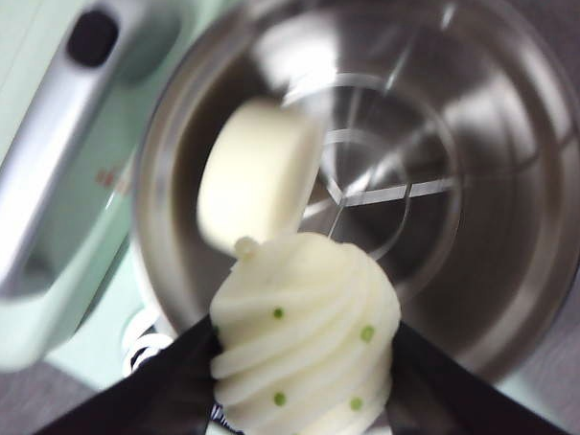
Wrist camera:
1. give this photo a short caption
bun-like items at a shiny metal pot
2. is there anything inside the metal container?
yes, a pale rounded item
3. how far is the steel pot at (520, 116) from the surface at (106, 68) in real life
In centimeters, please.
~15.4 cm
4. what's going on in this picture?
a swirled, cream-colored bun-like item with green dots is held over a shiny round metal pot that has a smooth pale piece inside, next to a mint green object with a silver handle.
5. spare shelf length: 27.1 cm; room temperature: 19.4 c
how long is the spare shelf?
the spare shelf is 27.1 cm long.
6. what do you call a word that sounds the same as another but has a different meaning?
it's called a homophone.
